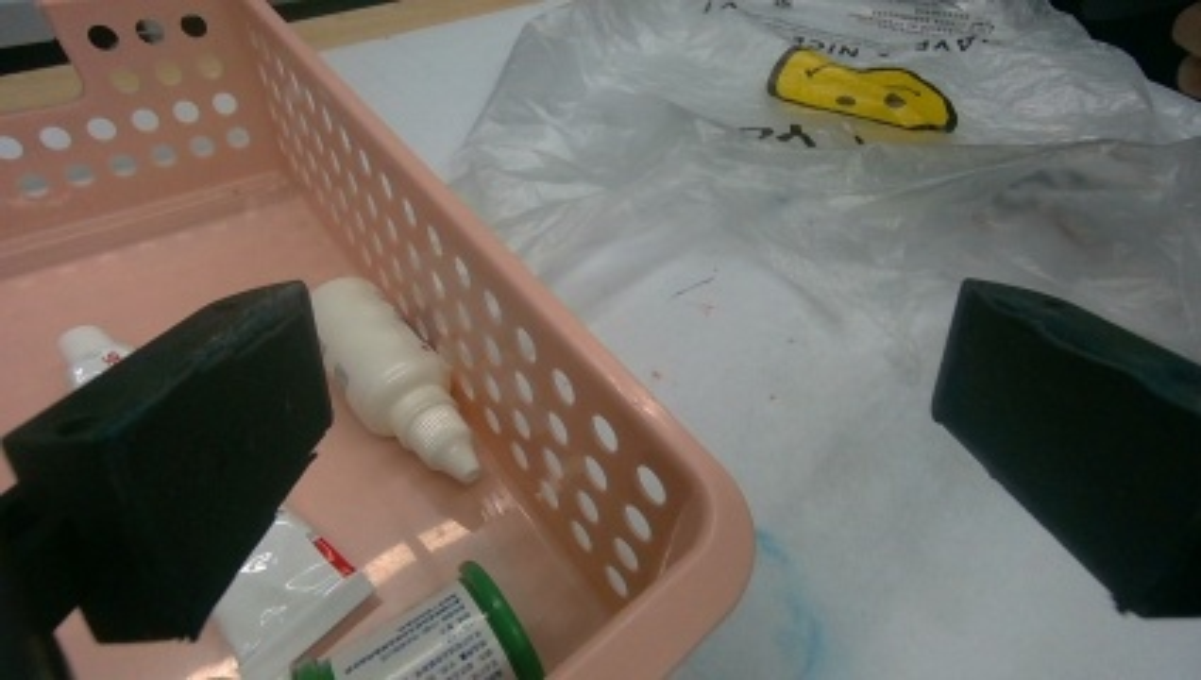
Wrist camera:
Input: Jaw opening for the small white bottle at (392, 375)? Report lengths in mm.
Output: It measures about 29 mm.
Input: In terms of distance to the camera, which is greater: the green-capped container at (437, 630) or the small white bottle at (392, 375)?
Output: The small white bottle is more distant.
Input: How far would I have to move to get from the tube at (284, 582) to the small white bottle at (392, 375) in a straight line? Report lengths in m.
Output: 0.062 m
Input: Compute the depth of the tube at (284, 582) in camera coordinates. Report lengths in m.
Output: Its depth is about 0.161 m.
